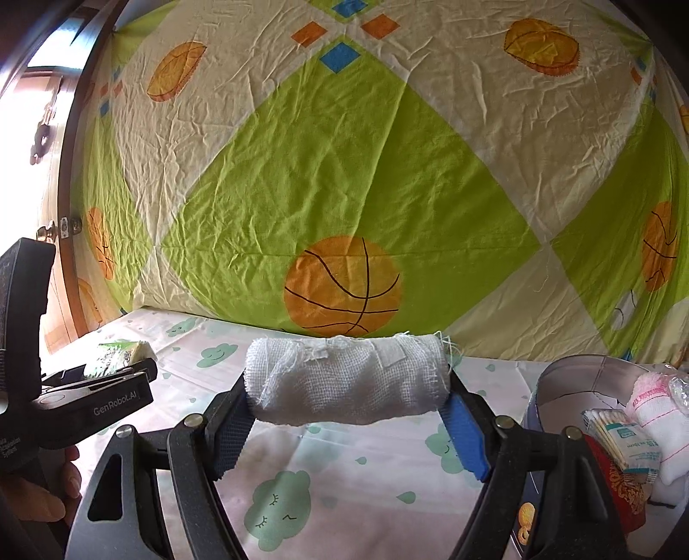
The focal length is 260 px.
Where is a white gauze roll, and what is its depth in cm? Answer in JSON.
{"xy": [297, 381], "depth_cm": 8.8}
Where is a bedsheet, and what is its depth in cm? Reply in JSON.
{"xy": [381, 490], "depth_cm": 15.6}
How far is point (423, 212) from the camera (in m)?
0.27
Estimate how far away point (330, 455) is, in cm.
19.0
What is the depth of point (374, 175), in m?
0.26
